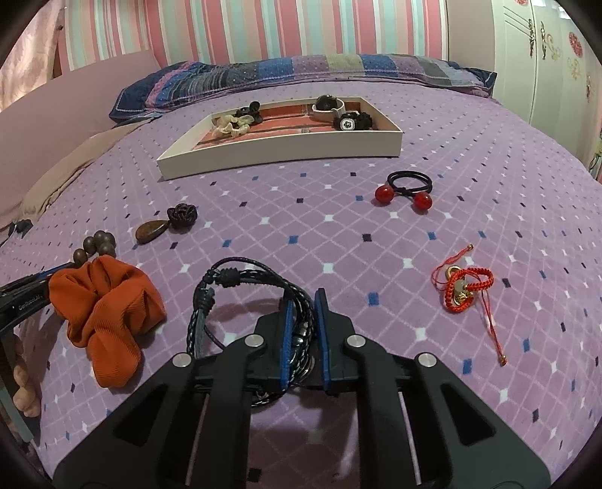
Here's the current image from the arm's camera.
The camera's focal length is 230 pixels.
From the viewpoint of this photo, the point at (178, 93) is 925 mm away.
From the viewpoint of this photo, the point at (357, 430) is 78 mm away.
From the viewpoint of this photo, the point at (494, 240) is 147 mm away.
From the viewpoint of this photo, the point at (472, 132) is 346 mm away.
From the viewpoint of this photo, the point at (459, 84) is 804 mm away.
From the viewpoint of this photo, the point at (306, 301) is 113 mm away.
